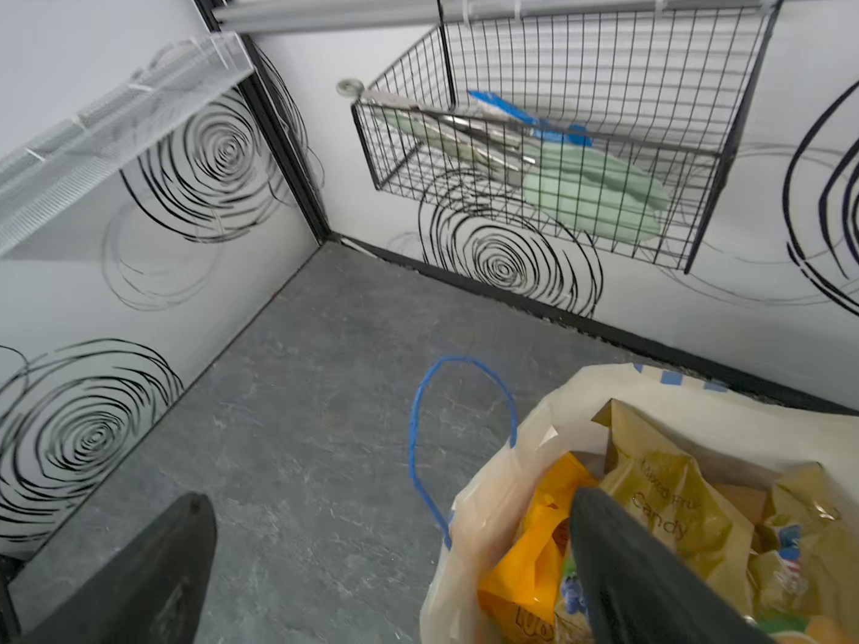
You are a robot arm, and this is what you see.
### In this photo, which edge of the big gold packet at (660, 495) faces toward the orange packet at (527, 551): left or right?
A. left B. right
A

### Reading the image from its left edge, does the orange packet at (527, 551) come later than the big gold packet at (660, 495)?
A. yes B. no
B

